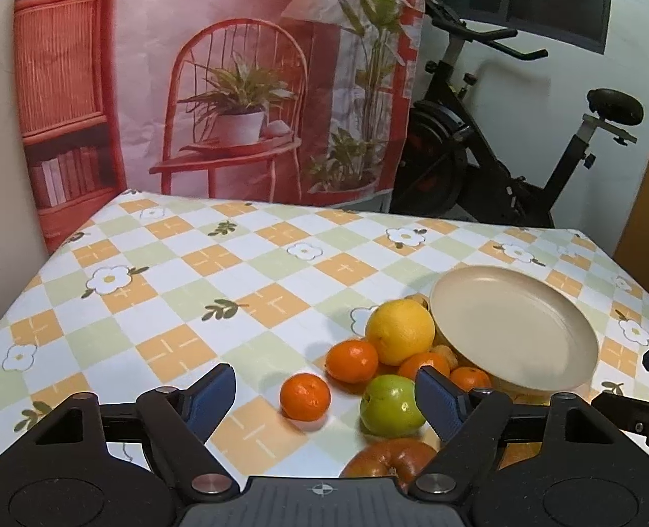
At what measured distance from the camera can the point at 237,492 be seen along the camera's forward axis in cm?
5.9

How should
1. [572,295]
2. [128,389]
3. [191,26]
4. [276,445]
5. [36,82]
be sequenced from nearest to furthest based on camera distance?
1. [276,445]
2. [128,389]
3. [572,295]
4. [36,82]
5. [191,26]

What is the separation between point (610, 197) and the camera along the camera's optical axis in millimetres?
1161

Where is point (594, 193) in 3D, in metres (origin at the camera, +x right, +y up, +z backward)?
(1.059, 0.290, -1.205)

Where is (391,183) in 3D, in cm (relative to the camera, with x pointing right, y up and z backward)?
(26.4, 31.7, -147.2)

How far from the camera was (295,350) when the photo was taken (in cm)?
32.4

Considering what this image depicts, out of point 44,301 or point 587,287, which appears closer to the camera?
point 44,301

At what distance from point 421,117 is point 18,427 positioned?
58.74 inches

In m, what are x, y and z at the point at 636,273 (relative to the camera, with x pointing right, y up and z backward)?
(0.798, -0.013, -0.734)

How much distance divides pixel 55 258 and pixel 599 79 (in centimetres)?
166.9

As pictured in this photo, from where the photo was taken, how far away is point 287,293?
39.1cm

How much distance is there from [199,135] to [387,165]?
0.765 meters

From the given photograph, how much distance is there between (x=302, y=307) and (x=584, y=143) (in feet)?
3.730

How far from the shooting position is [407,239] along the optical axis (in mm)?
524

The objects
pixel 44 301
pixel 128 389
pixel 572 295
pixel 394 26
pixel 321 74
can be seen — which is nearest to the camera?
pixel 128 389

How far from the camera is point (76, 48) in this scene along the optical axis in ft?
1.743

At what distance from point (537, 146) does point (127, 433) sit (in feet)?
5.331

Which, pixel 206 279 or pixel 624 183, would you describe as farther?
pixel 624 183

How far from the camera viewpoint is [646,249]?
2.294 ft

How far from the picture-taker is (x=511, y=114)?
1368 millimetres

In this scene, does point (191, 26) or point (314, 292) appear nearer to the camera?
point (314, 292)

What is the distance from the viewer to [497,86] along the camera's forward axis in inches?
53.84

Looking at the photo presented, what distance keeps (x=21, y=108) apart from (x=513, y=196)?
137.8 cm
